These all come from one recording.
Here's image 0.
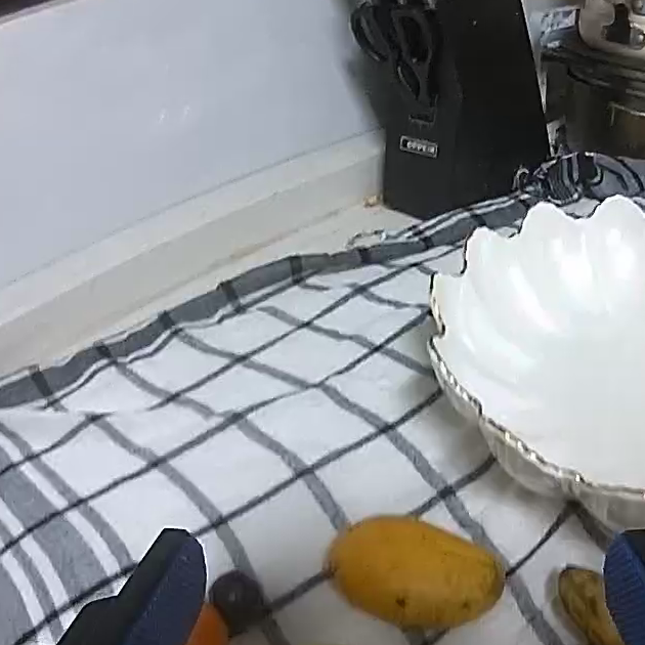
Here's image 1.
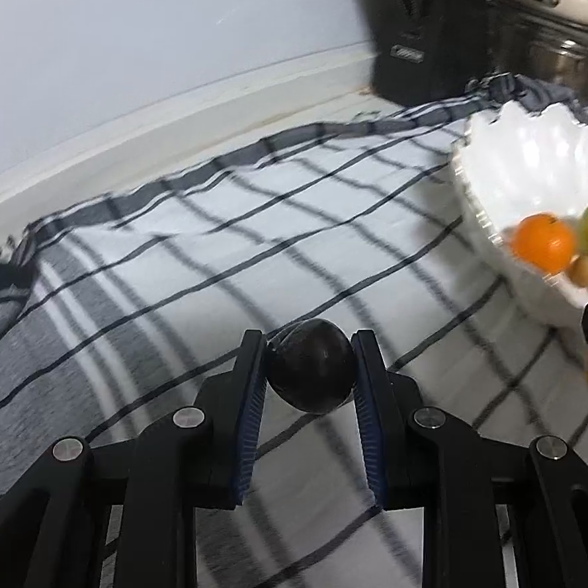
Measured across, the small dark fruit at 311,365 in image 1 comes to 26 mm.
